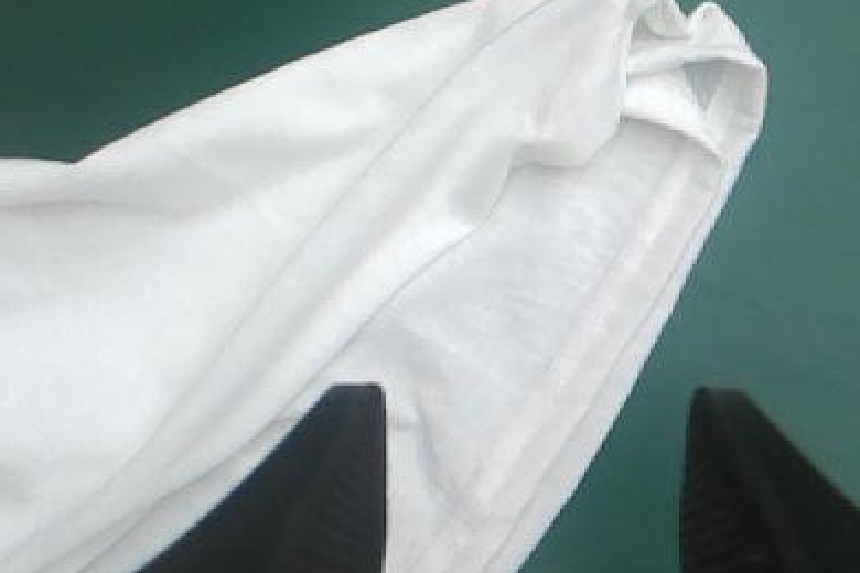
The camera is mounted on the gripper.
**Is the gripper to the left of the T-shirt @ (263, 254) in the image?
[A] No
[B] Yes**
A

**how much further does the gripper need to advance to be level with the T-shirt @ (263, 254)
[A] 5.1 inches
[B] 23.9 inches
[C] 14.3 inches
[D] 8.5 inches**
D

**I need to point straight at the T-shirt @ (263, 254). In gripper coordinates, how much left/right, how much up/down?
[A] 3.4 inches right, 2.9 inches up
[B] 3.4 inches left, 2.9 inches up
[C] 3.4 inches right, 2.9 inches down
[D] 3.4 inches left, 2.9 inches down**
D

